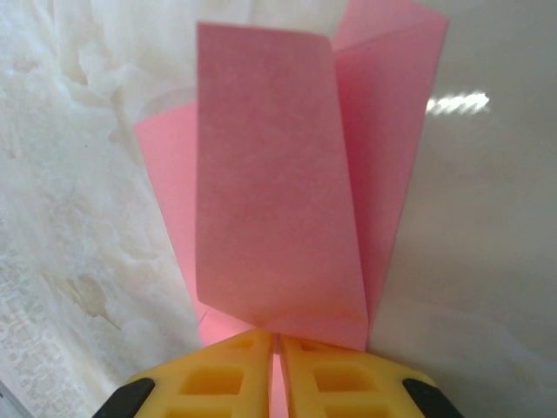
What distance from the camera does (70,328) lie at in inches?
8.07

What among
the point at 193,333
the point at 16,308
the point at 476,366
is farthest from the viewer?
the point at 16,308

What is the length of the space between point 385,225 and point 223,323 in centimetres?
6.3

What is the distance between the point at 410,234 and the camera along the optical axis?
0.06m

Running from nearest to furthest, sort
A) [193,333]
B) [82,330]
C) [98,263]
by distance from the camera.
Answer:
[193,333] < [98,263] < [82,330]

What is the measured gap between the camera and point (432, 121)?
2.07 inches

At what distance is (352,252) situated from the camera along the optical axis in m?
0.07

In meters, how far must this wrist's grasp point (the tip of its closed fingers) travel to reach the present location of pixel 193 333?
0.04

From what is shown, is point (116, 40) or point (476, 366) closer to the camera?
point (476, 366)

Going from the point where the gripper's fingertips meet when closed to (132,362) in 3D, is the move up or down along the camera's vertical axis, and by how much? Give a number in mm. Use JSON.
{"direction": "down", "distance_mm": 37}

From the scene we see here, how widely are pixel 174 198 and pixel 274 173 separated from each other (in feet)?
0.13

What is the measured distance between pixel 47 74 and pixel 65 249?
0.08 meters

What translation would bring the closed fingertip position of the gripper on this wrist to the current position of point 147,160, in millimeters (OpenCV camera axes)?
(-38, -50, 5)

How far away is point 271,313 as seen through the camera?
87mm

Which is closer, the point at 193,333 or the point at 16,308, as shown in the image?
the point at 193,333

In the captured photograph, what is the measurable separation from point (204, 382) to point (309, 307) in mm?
28

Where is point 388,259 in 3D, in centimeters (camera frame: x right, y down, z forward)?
(2.1, 0.9, 6.6)

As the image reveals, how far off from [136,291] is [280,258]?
0.08m

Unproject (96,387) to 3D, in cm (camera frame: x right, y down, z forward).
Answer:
(-11.8, 11.3, 21.9)

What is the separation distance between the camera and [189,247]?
0.10m

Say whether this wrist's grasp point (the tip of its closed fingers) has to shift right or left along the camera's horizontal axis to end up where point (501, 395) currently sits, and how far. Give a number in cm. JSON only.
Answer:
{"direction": "right", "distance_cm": 4.1}

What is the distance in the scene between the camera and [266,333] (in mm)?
83

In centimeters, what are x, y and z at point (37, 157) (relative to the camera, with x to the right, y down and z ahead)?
(-10.2, -2.3, 14.3)

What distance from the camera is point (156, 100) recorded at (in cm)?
8.7

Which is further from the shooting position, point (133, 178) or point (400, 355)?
point (133, 178)

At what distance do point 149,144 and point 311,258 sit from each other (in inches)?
2.19

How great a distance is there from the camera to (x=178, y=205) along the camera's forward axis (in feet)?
0.32
